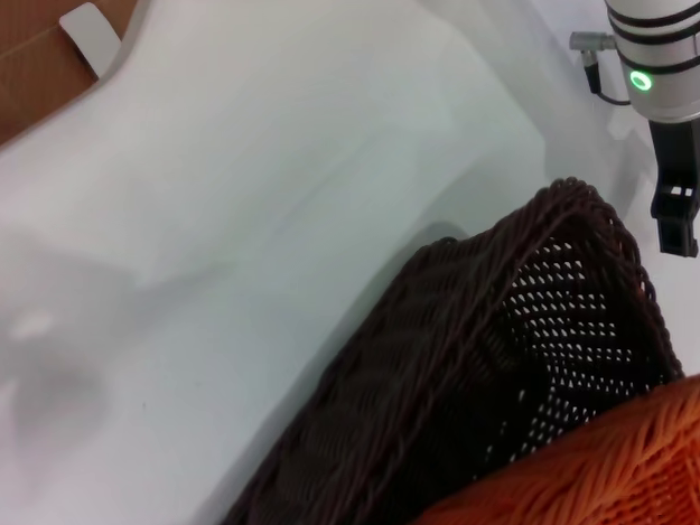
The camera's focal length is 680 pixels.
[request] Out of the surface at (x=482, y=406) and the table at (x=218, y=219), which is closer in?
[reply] the table at (x=218, y=219)
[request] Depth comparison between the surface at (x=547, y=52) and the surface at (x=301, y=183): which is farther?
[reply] the surface at (x=547, y=52)
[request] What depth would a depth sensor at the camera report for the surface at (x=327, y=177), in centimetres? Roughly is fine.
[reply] 31cm
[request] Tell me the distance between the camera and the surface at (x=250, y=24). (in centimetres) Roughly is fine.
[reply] 28cm
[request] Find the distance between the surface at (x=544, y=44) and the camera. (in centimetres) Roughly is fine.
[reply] 40cm
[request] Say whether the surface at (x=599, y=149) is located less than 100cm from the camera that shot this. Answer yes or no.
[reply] yes
